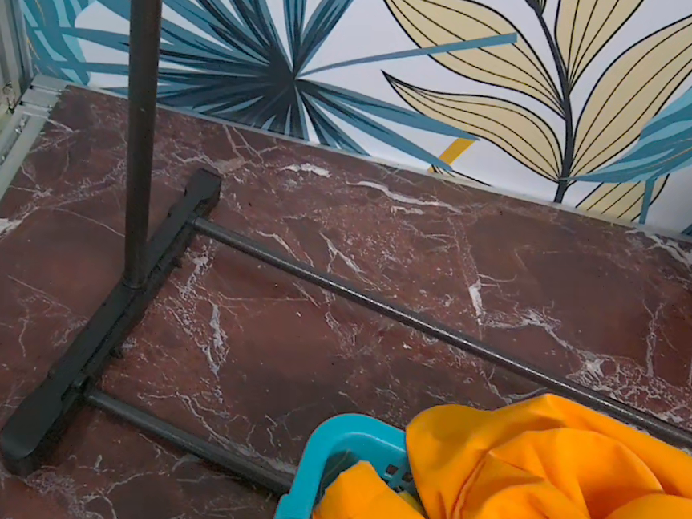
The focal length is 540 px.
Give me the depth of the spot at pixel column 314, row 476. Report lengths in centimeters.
28 cm
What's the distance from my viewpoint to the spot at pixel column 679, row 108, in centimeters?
66 cm
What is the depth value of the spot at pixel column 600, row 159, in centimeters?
70 cm
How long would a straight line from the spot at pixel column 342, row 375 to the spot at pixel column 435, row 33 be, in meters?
0.34 m
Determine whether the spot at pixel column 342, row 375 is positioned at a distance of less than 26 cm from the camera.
no
